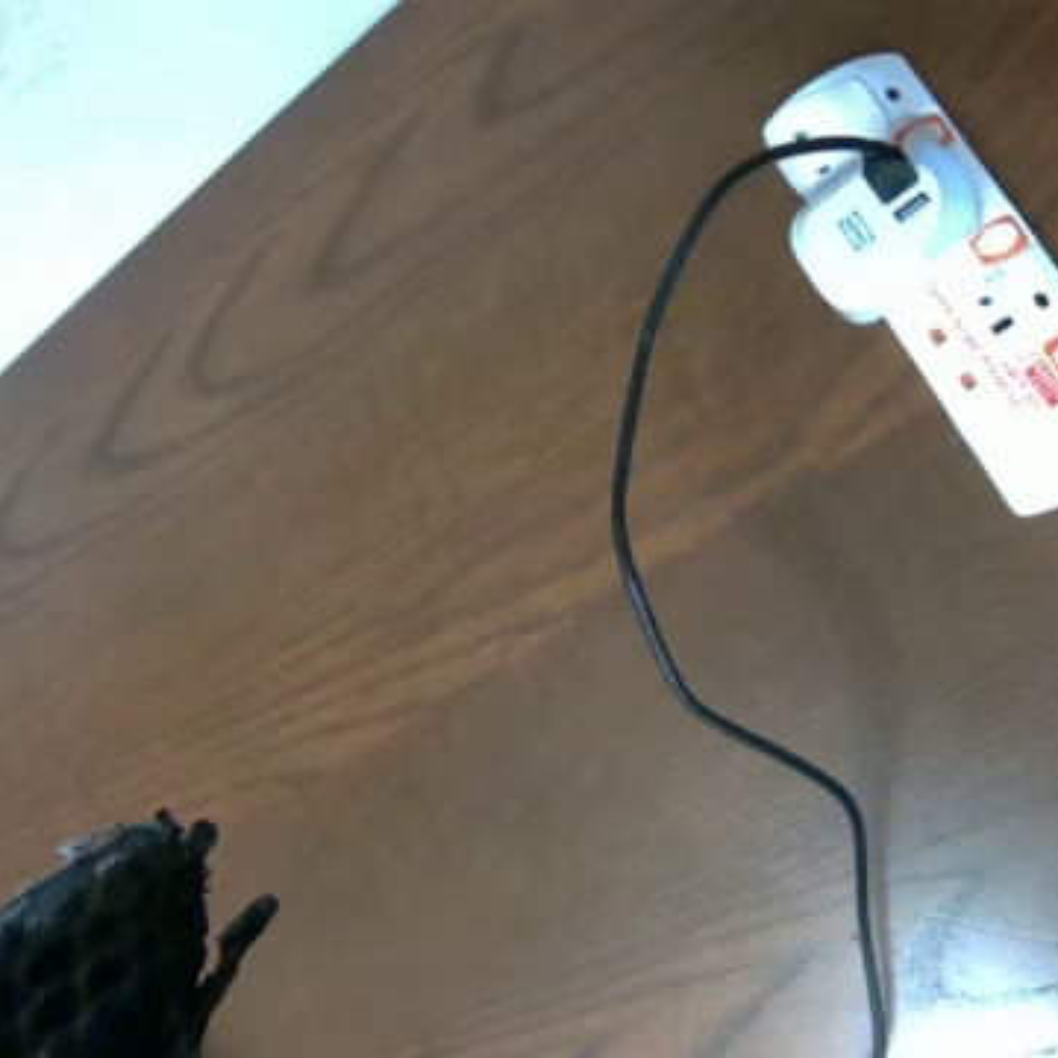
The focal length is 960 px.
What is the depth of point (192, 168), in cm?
57.0
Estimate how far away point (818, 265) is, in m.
0.38
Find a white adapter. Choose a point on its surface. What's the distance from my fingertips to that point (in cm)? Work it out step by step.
Where the fingertips would meet: pixel (644, 874), depth ≈ 9.5 cm
White adapter: pixel (927, 263), depth ≈ 36.6 cm
Ahead = object depth − fingertip depth = 36.6 − 9.5 = 27.1 cm
Right of the fingertips ≈ 10.8 cm
Down from the fingertips ≈ -13.5 cm
Straight-line distance = √(ahead² + right² + down²) = √(27.1² + 10.8² + (-13.5)²) = 32.1 cm
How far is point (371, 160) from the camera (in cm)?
53.5
